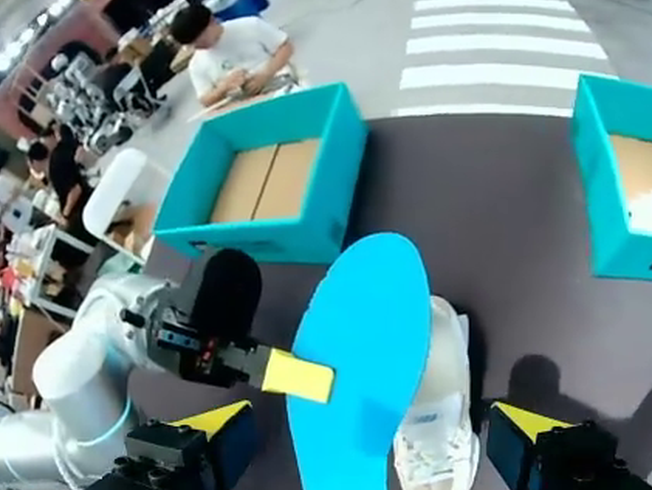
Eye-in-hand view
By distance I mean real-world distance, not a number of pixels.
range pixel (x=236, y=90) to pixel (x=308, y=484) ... 1574mm
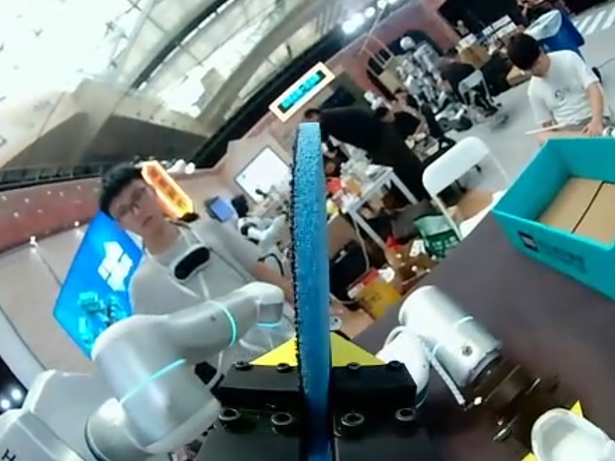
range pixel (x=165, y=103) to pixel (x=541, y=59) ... 6427mm
